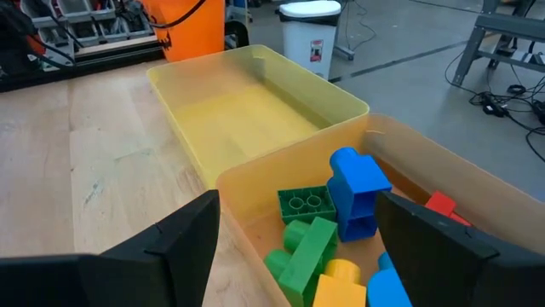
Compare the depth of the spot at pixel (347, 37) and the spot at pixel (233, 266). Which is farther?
Measured from the camera, the farther of the spot at pixel (347, 37) and the spot at pixel (233, 266) is the spot at pixel (347, 37).

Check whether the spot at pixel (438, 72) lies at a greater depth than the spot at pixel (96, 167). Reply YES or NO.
YES

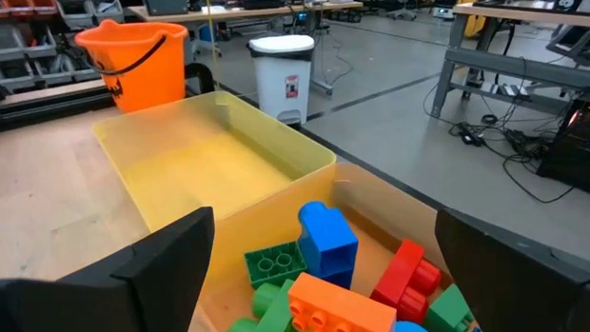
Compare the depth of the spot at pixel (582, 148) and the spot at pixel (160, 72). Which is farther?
Measured from the camera, the farther of the spot at pixel (582, 148) and the spot at pixel (160, 72) is the spot at pixel (582, 148).

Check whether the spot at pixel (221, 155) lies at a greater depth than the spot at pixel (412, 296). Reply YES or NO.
YES

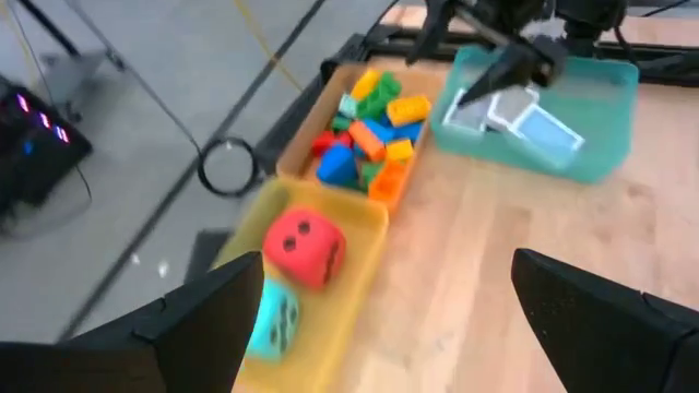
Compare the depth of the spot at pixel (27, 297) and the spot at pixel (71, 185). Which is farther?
Measured from the camera, the farther of the spot at pixel (27, 297) and the spot at pixel (71, 185) is the spot at pixel (71, 185).

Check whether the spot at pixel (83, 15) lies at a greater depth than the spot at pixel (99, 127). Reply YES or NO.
YES

